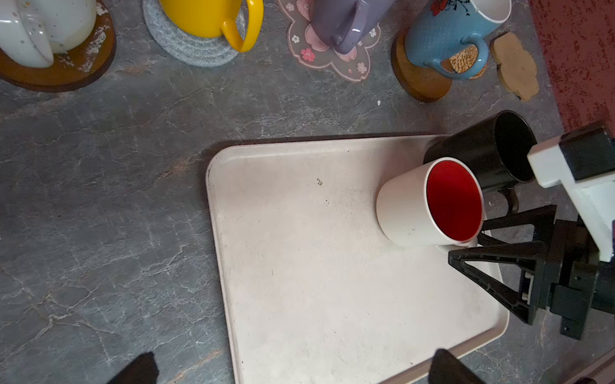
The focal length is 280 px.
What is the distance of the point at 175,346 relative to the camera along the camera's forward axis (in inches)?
9.21

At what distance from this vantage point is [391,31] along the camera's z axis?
17.20 inches

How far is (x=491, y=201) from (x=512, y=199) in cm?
12.9

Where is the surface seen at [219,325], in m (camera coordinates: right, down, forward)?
(-0.084, 0.118, 0.252)

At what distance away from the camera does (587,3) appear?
23.68 inches

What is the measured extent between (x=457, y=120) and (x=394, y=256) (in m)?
0.248

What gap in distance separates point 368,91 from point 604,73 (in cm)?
53.6

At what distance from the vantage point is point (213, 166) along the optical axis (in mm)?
273

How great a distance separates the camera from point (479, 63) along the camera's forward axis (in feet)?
1.135

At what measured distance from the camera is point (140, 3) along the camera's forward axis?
288 millimetres

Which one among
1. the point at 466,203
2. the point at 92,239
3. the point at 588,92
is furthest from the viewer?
the point at 588,92

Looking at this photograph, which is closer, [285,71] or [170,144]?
[170,144]

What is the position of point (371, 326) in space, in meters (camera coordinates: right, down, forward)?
(0.072, 0.145, 0.316)

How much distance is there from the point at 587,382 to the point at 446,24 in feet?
1.794

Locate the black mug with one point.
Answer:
(487, 151)

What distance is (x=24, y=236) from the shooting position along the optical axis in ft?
0.682

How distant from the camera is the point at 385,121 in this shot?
39.4 centimetres

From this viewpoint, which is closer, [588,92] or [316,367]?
[316,367]
